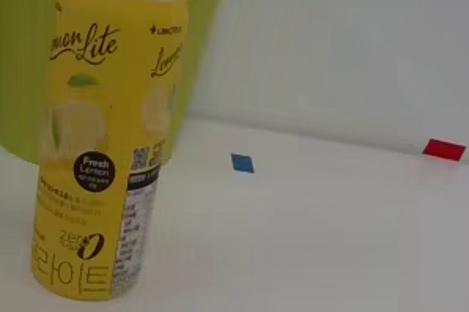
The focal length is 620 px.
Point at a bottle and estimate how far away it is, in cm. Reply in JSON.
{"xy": [117, 43], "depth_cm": 26.6}
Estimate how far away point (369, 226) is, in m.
0.492
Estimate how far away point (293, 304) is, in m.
0.376
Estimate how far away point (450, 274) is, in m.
0.446
